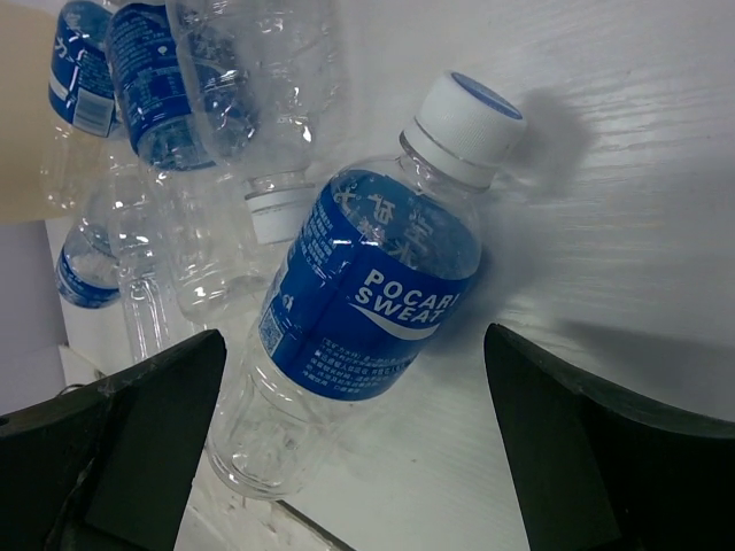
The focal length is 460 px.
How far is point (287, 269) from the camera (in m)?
0.159
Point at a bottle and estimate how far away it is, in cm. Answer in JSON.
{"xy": [381, 263], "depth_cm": 13.6}
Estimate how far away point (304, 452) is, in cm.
28.7
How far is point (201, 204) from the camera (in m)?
0.323
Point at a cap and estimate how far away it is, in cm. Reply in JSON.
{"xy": [465, 129], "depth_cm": 13.3}
